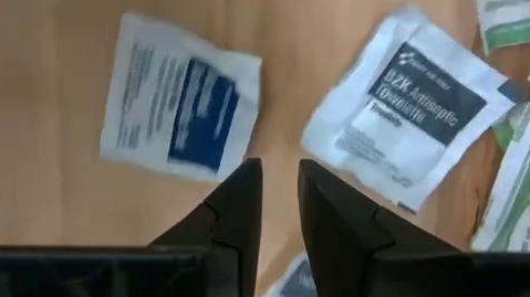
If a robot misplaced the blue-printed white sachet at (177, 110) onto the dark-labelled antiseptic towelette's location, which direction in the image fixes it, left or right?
Left.
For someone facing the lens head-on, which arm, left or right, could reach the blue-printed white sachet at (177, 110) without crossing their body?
Right.
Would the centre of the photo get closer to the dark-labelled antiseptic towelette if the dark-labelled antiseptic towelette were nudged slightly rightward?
No.
